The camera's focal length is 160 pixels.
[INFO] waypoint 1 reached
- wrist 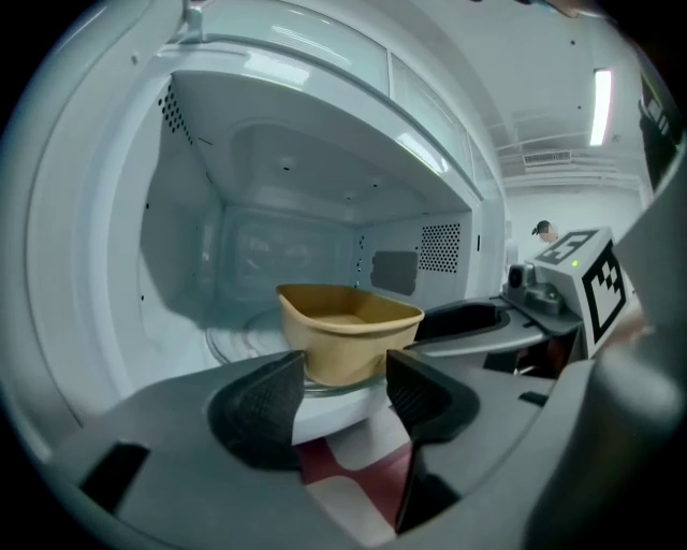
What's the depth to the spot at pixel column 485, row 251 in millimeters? 187 mm.
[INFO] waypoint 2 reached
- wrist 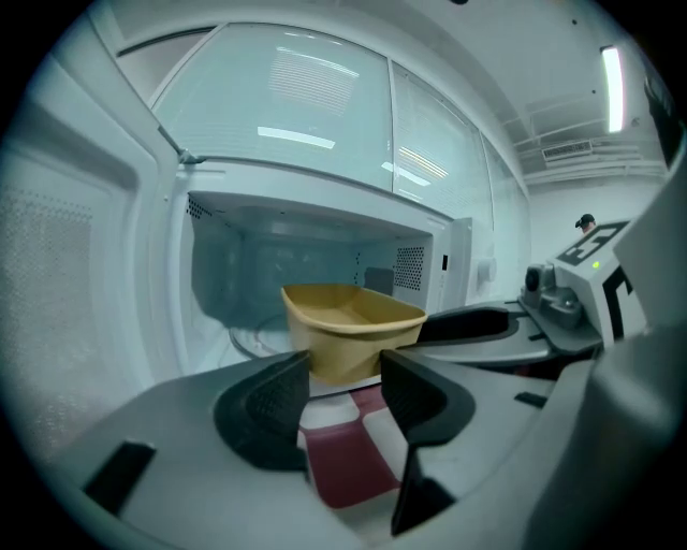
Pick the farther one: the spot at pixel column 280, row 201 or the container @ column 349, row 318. The container @ column 349, row 318.
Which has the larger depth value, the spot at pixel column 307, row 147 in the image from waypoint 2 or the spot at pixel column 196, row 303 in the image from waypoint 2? The spot at pixel column 307, row 147 in the image from waypoint 2.
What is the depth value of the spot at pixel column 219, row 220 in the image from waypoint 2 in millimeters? 187 mm.
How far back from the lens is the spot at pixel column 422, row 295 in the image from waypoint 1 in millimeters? 234 mm.
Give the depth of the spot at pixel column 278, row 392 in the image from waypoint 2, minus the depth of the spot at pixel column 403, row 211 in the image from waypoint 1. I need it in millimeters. -177 mm.
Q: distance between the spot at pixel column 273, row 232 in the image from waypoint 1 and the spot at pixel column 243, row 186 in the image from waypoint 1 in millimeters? 132 mm.
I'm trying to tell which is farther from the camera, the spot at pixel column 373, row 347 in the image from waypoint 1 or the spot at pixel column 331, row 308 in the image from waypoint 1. The spot at pixel column 331, row 308 in the image from waypoint 1.
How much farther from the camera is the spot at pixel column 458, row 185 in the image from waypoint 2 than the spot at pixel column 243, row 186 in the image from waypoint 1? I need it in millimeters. 643 mm.
